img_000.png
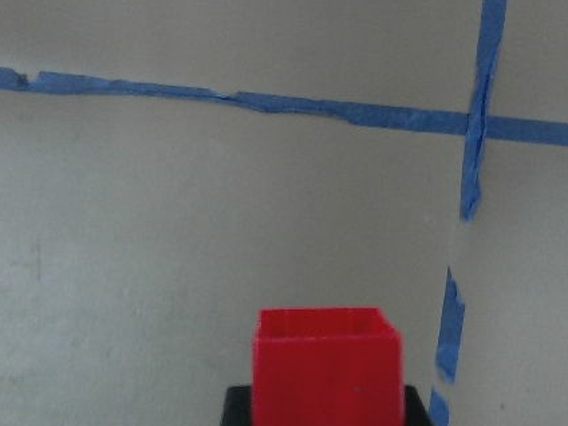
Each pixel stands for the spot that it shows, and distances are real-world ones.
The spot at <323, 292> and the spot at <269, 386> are 16 centimetres apart.
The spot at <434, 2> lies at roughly 27 centimetres from the camera.
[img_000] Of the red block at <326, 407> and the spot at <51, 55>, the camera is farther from the spot at <51, 55>.
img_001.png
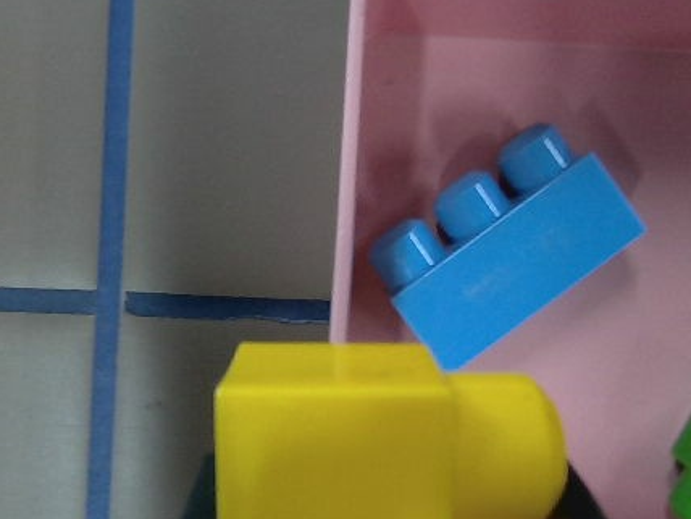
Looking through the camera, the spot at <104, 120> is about 31 centimetres away.
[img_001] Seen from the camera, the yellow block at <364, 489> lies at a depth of 12 centimetres.
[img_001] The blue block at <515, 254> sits 28 centimetres from the camera.
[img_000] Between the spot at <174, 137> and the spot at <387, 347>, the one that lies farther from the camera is the spot at <174, 137>.
